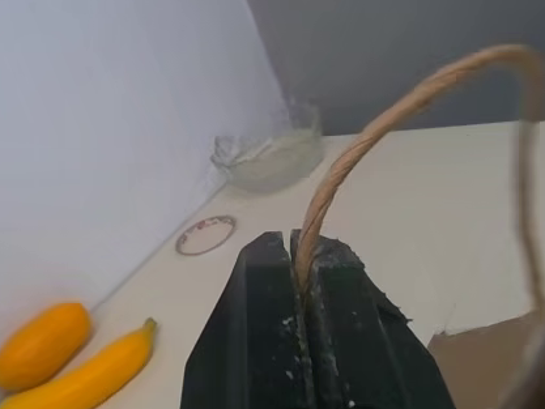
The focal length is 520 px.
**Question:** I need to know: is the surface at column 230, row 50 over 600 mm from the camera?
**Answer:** yes

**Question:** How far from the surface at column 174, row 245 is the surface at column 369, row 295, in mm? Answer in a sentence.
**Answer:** The distance separating the surface at column 369, row 295 and the surface at column 174, row 245 is roughly 648 mm.

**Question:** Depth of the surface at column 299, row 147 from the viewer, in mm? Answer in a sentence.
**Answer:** The camera depth at the surface at column 299, row 147 is 737 mm.

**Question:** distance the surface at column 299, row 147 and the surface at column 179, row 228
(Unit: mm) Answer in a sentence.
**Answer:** Measured in 3D, the distance from the surface at column 299, row 147 to the surface at column 179, row 228 is 208 mm.

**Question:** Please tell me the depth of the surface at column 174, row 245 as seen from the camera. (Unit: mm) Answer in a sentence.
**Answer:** The distance from the camera to the surface at column 174, row 245 is 702 mm.

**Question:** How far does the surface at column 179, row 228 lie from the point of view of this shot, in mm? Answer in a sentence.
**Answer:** The z-distance from the camera to the surface at column 179, row 228 is 741 mm.

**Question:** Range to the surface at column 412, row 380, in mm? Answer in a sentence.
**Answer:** The surface at column 412, row 380 has a depth from the camera of 63 mm.

